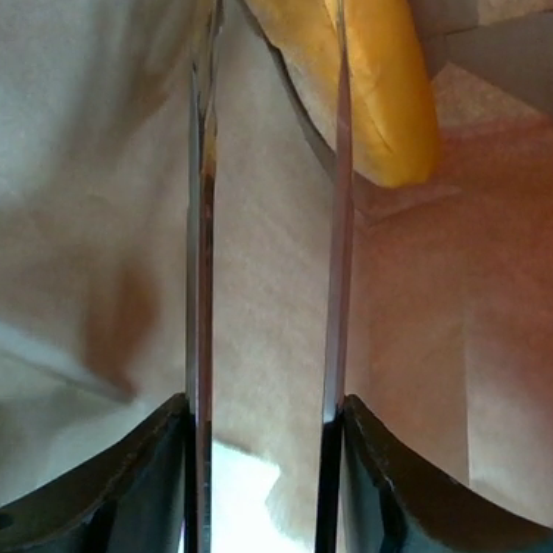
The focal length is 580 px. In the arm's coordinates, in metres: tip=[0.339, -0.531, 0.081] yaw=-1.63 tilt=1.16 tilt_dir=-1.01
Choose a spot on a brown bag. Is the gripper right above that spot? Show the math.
Brown bag: at (487, 362)
Spot straight below the gripper: (138, 369)
Error right in the picture ≈ 0.102 m
Error up in the picture ≈ -0.018 m
Picture right, in the arm's axes = (cos(yaw), sin(yaw)) = (cos(-1.63), sin(-1.63)) = (-0.059, -0.998)
Picture up, in the arm's axes = (-sin(yaw), cos(yaw)) = (0.998, -0.059)
Move = error right × picture right + error up × picture up = 0.102 × (-0.059, -0.998) + (-0.018) × (0.998, -0.059) = (-0.024, -0.101) m
Goal = tip + move = (0.339, -0.531) + (-0.024, -0.101) = (0.315, -0.632) m
Distance to move = √((-0.024)² + (-0.101)²) = 0.104 m
Lined up (within 0.02 m)? 0.104 ≥ 0.02, so no
